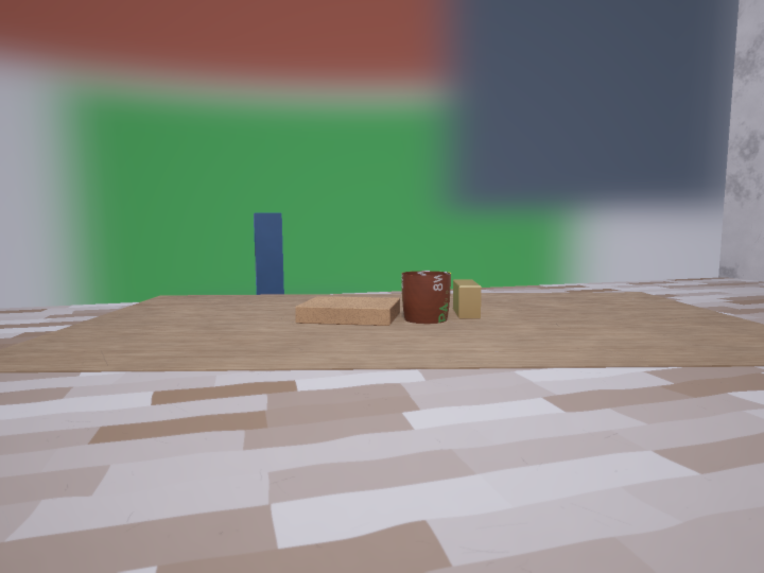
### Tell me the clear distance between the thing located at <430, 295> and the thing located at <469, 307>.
1.0cm

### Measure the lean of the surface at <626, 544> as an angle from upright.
90°

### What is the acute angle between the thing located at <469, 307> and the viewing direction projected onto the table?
2°

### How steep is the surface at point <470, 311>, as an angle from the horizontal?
90°

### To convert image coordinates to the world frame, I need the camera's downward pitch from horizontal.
7°

